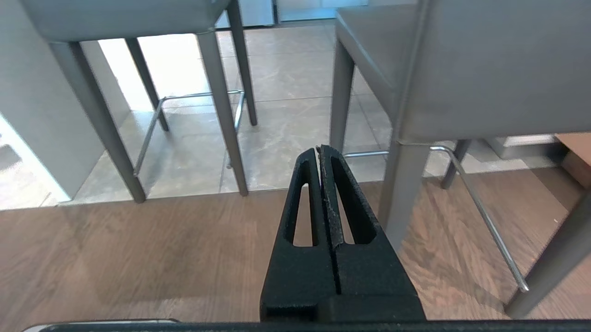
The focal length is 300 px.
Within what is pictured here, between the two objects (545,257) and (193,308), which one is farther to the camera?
(193,308)

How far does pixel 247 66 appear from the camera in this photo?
1.10 metres

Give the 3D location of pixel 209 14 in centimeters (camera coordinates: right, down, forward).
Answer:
(-18.6, -32.4, 62.9)

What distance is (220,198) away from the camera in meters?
0.99

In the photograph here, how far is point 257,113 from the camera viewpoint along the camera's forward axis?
4.510 ft

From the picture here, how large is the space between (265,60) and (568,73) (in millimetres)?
1675

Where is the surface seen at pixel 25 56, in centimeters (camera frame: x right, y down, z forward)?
(-79.7, -32.6, 86.1)

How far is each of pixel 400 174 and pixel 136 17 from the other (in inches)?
24.31

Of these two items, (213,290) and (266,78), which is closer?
(213,290)

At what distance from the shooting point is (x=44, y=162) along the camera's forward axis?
89.7cm

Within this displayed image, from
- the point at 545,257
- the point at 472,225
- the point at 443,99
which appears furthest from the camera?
the point at 472,225

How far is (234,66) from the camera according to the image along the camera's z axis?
1.75m

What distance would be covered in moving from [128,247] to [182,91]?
0.95 m

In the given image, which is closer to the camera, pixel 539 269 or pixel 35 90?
pixel 539 269

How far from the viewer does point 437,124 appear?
12.70 inches

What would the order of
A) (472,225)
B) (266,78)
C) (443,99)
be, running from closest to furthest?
1. (443,99)
2. (472,225)
3. (266,78)

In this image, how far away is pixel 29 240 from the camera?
889 mm

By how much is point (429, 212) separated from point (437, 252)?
0.458 ft

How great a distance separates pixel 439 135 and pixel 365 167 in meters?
0.75

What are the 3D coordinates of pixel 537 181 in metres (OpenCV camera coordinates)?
(0.808, 0.050, 0.990)

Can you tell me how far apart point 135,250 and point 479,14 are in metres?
0.94

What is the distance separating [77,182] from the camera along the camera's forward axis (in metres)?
1.03

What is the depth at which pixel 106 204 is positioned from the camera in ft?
3.22
